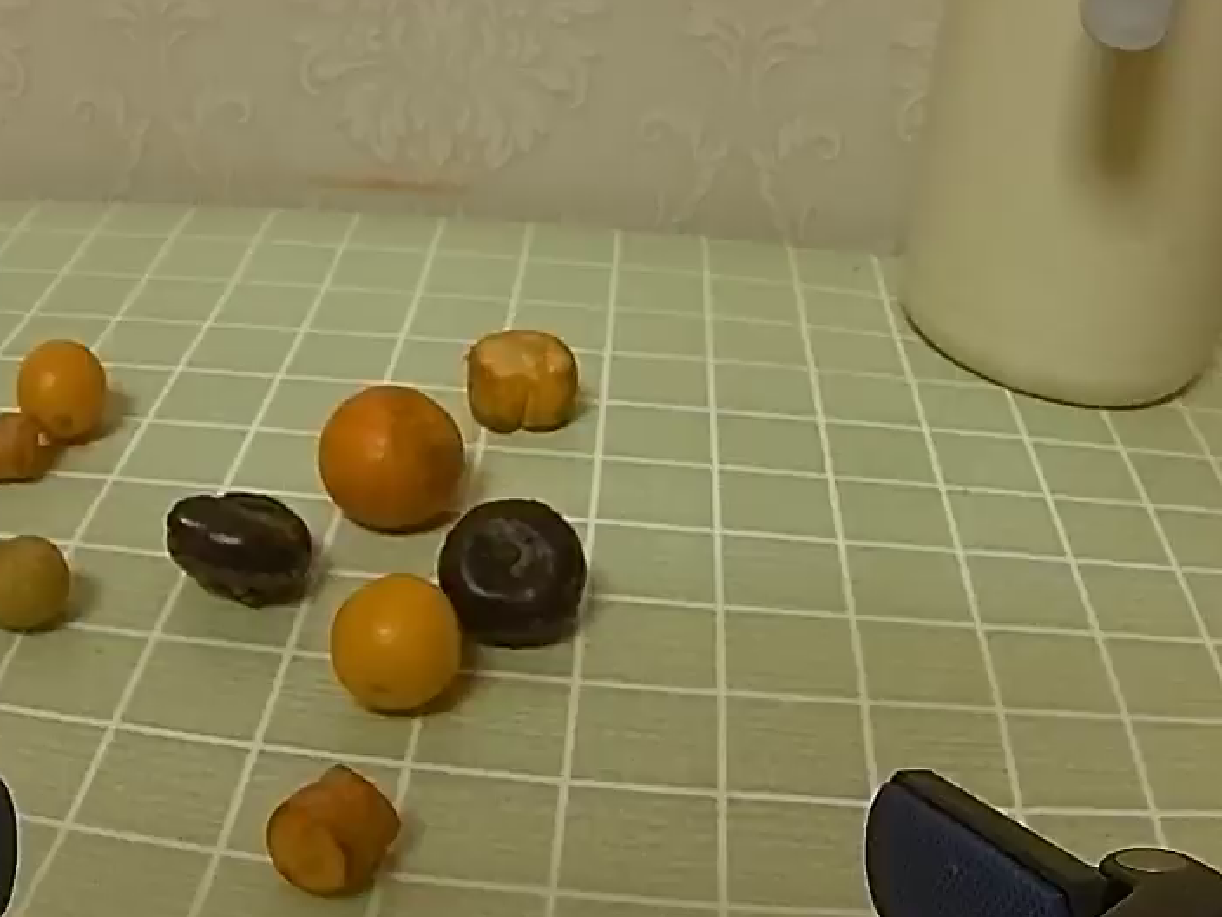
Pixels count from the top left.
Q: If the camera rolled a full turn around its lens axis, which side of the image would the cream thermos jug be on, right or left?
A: right
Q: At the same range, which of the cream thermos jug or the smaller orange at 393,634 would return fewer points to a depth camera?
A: the smaller orange
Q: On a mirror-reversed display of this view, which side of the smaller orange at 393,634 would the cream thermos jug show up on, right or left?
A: left
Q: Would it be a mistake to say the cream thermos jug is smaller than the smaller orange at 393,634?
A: yes
